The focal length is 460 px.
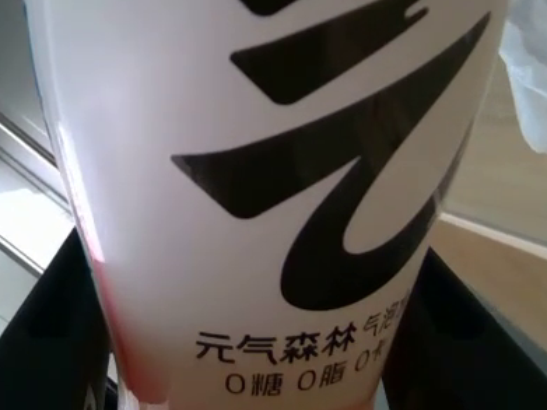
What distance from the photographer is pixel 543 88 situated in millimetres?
365

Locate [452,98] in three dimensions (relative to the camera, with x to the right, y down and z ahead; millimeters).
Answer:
(21, -13, 58)

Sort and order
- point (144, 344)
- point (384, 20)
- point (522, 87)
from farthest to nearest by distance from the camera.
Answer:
point (522, 87), point (144, 344), point (384, 20)

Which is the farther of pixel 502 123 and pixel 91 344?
pixel 502 123

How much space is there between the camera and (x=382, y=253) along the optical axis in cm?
6.7

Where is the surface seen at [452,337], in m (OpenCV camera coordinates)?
(0.031, 0.023, 0.085)

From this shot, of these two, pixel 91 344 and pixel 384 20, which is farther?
pixel 91 344

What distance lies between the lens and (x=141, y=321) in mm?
68

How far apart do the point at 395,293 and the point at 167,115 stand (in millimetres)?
45

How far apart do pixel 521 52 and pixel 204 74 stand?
1.312ft

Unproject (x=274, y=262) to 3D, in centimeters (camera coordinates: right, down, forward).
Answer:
(0.0, 0.8, 6.1)

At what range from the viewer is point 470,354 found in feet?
0.264

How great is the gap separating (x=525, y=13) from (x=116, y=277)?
424 mm

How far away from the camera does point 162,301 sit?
64mm

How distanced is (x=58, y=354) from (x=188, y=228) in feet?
0.118

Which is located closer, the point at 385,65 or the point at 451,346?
the point at 385,65

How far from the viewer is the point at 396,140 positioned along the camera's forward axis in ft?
0.189

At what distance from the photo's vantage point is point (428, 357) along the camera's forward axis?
8.0 centimetres

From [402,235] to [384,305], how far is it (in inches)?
0.52

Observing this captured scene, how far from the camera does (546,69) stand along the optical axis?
36.7 cm

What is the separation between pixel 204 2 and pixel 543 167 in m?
0.405

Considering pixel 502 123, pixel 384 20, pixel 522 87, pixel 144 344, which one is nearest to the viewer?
pixel 384 20

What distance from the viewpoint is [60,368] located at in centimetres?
6.9
